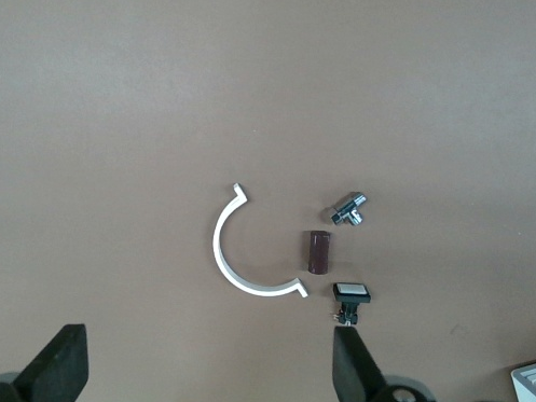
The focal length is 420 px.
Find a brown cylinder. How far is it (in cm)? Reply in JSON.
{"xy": [317, 265], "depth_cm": 62.1}
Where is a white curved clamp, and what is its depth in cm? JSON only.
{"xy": [293, 285], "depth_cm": 63.2}
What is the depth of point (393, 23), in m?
0.586
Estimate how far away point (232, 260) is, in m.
0.649
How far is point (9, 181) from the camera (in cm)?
64.5
